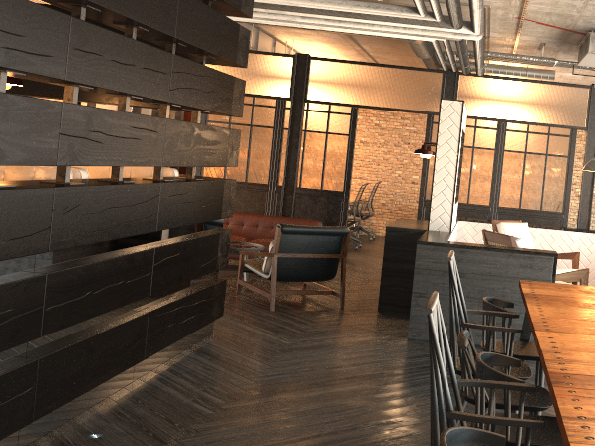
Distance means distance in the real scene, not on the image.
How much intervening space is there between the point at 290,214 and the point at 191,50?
18.6ft

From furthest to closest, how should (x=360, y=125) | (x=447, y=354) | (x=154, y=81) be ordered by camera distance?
(x=360, y=125)
(x=154, y=81)
(x=447, y=354)

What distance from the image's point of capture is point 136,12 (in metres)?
4.71

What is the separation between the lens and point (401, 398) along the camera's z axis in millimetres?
5219

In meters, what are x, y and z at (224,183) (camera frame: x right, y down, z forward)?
(-0.50, -0.30, 6.51)

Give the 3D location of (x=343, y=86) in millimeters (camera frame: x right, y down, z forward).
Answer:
(606, -1811, 11158)

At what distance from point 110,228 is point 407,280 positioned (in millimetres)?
3925

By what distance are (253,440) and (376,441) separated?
24.0 inches

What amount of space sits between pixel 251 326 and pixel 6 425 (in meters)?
3.29

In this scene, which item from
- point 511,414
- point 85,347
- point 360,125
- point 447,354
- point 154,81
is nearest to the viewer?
point 447,354

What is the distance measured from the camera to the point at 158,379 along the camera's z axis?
5513mm

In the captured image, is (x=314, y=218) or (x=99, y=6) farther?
(x=314, y=218)

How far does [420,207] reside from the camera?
1206 centimetres

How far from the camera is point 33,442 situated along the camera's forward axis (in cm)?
438

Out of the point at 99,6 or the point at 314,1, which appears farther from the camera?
the point at 314,1

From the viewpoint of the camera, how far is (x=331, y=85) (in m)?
11.2

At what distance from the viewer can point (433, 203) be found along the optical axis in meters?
7.99

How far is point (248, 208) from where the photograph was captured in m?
12.6

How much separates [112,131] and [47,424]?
4.76 ft

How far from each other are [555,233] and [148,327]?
19.8ft

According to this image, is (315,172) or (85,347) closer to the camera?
(85,347)

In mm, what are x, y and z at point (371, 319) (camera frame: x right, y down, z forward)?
(685, 882, 7748)

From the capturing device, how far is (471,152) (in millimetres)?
11864
